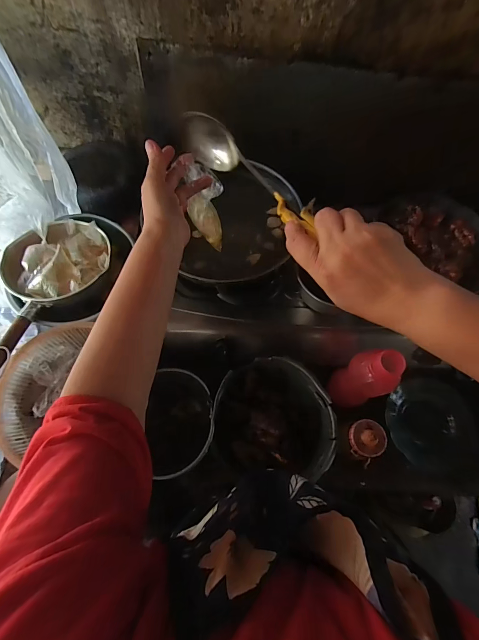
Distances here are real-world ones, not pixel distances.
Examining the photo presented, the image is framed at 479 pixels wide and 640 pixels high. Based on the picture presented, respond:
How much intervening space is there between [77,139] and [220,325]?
0.600m

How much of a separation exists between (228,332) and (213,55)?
1.757 feet

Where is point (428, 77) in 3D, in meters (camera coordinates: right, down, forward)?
(0.341, -0.437, 0.575)

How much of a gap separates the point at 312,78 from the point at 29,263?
0.632 meters

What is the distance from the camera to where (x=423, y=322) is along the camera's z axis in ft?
0.849

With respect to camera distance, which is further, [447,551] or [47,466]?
[447,551]

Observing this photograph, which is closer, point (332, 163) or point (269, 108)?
point (269, 108)

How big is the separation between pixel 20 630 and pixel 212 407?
1.479 ft

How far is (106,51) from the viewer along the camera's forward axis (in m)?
0.622

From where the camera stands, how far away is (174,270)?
1.296 ft

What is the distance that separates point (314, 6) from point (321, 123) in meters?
0.198

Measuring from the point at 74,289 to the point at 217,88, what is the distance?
0.492 m

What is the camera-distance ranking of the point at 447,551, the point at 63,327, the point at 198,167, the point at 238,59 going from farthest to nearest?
the point at 447,551, the point at 238,59, the point at 63,327, the point at 198,167

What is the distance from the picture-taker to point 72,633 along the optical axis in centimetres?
16.0

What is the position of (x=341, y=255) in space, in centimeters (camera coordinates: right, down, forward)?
(8.5, -5.4, 26.5)

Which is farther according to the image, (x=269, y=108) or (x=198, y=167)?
(x=269, y=108)

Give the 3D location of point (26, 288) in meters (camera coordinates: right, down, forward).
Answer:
(-0.353, -0.052, 0.531)

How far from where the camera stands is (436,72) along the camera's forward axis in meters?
0.568

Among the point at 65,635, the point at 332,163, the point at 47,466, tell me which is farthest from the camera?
the point at 332,163

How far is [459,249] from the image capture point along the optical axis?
656mm

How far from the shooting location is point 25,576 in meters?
0.170

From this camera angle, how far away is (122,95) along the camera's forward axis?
695 mm

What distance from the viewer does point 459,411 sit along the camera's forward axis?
0.657 meters
